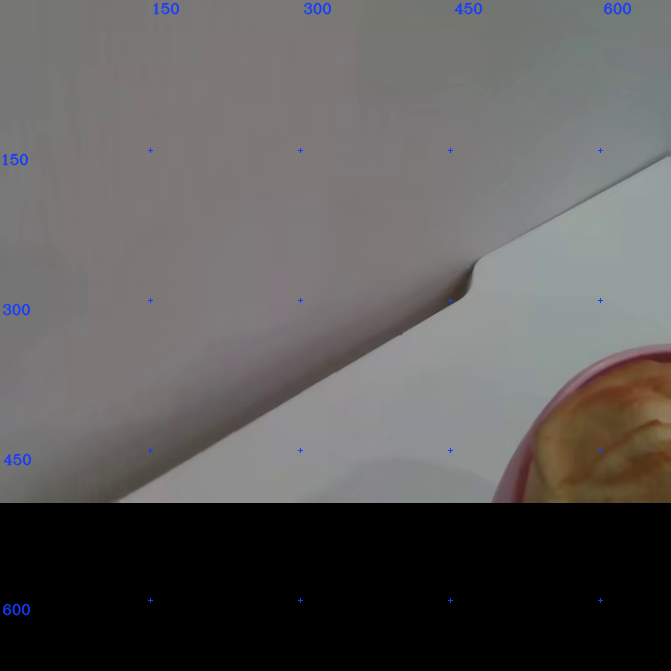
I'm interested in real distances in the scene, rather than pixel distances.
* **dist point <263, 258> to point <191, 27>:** 138 millimetres
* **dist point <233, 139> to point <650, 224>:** 482 millimetres
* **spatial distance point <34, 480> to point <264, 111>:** 216 millimetres
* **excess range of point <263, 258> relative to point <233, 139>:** 63 millimetres
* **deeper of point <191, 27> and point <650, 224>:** point <650, 224>
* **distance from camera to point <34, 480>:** 322 millimetres
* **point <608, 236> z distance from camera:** 587 millimetres
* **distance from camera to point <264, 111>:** 280 millimetres
